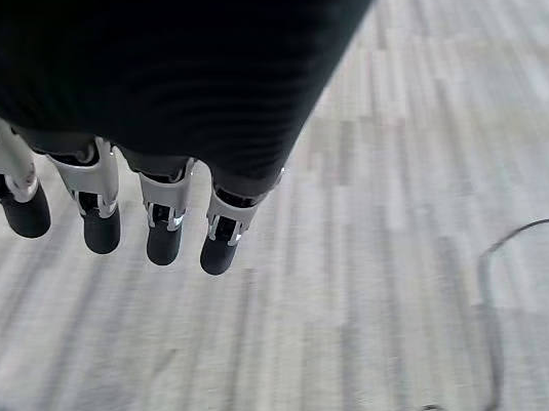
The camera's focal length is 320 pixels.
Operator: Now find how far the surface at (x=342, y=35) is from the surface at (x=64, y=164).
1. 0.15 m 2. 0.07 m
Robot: 2
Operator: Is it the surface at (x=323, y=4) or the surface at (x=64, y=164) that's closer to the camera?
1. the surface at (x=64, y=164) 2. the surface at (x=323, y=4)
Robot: 2
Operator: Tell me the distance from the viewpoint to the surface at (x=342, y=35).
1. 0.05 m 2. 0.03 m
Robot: 1
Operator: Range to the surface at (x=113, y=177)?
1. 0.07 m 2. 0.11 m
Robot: 2
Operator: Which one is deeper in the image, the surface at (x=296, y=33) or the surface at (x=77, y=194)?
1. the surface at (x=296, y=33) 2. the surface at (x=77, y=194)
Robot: 2
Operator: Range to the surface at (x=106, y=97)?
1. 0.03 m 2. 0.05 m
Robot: 2
